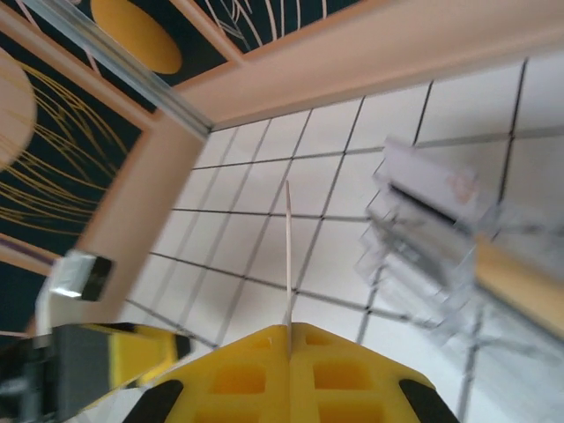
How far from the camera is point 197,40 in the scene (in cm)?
59.5

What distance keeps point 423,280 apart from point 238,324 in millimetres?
244

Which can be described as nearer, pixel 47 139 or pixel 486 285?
pixel 486 285

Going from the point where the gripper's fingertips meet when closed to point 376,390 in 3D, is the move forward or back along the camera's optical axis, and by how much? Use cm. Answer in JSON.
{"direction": "back", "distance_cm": 3.3}

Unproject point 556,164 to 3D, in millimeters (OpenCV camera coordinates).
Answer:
(241, -45, 302)

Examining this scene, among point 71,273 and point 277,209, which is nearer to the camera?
point 71,273

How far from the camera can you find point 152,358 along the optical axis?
0.248 m

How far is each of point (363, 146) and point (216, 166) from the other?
1.116ft

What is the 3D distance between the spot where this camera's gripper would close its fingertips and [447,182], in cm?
19.6

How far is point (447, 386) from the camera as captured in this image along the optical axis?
27.7cm

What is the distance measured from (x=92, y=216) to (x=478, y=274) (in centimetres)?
69.3

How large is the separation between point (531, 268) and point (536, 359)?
0.086 m

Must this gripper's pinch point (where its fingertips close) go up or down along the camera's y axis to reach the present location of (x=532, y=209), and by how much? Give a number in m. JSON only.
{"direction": "up", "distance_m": 0.040}

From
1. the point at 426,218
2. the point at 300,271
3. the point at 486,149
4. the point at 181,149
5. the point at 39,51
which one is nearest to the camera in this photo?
the point at 426,218

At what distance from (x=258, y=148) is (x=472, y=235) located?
44.8 centimetres

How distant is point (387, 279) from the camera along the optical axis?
1.155ft

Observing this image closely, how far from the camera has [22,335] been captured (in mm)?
621

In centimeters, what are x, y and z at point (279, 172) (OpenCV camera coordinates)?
(-0.3, -6.8, 55.5)

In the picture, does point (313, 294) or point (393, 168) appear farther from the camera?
point (313, 294)

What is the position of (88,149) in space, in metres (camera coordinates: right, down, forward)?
(-0.386, -0.131, 0.690)

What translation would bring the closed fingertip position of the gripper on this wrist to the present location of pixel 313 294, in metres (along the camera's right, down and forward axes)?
(0.034, 0.057, 0.309)

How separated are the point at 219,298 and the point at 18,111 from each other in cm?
49.7

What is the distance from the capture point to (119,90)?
727 millimetres

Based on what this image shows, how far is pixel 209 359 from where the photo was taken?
0.071m

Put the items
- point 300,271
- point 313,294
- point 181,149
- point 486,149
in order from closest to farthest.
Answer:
point 486,149, point 313,294, point 300,271, point 181,149

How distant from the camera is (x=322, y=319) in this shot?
1.244ft

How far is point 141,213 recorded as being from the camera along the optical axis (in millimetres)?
762
